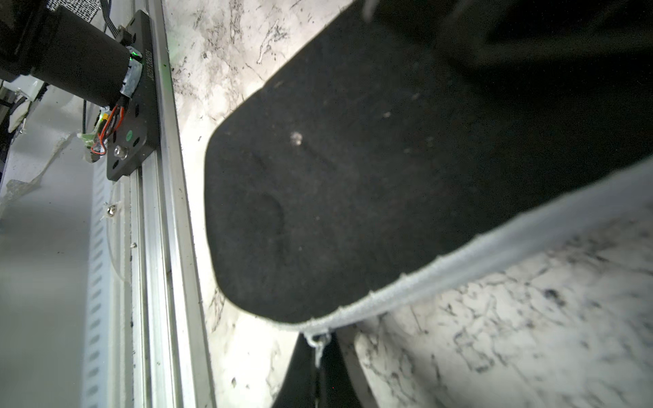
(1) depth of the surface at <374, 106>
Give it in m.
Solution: 0.078
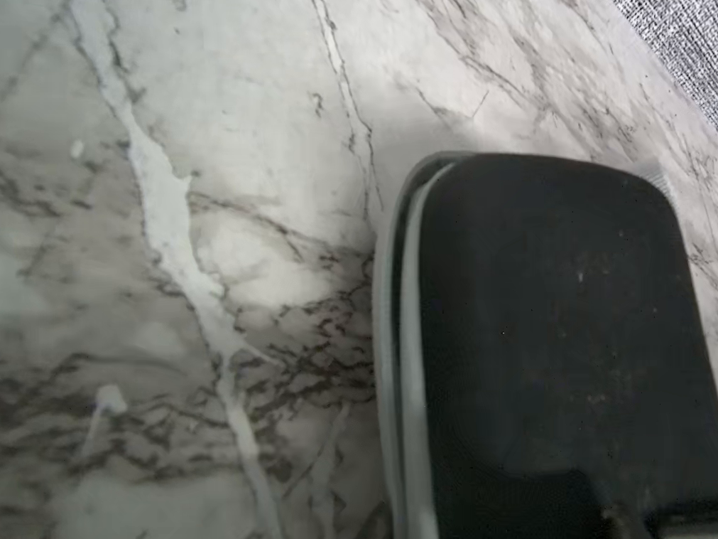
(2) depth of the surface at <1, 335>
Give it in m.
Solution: 0.085
